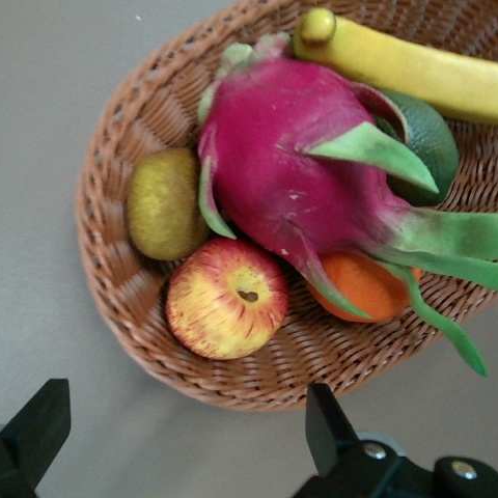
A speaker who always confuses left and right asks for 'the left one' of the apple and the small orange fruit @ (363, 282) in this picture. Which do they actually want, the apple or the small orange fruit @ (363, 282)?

The small orange fruit

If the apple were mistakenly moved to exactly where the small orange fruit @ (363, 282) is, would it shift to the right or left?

Right

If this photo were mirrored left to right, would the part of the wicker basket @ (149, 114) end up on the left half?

No

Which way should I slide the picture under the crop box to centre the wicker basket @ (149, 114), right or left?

Right

